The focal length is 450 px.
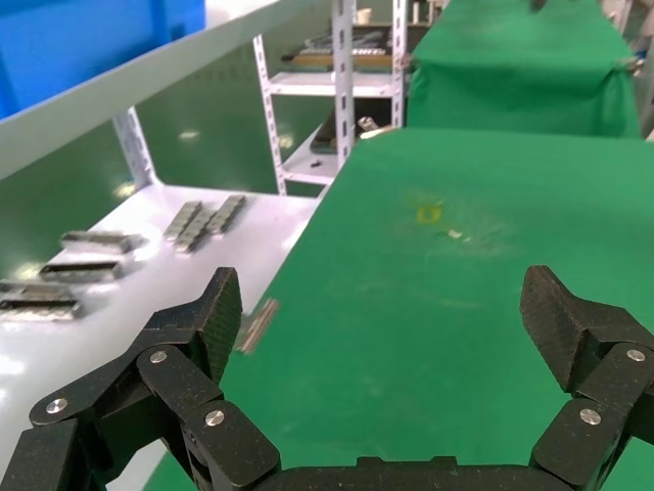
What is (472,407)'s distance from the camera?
0.380 m

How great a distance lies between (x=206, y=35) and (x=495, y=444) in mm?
399

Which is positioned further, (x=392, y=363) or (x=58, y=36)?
(x=392, y=363)

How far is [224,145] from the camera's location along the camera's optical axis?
295.2 centimetres

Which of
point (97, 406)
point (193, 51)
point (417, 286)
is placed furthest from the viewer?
point (417, 286)

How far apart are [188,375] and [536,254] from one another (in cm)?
51.8

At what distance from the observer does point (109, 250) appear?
33.41 inches

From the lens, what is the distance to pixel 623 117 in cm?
116.6

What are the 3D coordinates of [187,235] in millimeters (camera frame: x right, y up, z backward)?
(-262, 18, -853)

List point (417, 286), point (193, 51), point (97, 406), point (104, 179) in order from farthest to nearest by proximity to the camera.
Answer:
point (104, 179)
point (417, 286)
point (193, 51)
point (97, 406)

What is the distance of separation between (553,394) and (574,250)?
22.3cm

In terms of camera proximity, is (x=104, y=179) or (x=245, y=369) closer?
(x=245, y=369)

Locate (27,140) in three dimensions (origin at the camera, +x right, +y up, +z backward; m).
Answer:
(-0.161, 0.056, -0.246)

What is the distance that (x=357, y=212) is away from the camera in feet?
2.087

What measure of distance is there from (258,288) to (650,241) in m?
0.556

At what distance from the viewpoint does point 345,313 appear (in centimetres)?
48.6

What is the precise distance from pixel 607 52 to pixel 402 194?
1000 millimetres

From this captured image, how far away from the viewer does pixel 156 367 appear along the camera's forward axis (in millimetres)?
106

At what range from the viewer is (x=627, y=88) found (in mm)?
1166

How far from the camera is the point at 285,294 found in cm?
51.9

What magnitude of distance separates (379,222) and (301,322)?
0.202 m

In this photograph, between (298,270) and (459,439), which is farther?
(298,270)

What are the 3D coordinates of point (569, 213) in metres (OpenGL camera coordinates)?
(0.333, 0.044, -0.592)
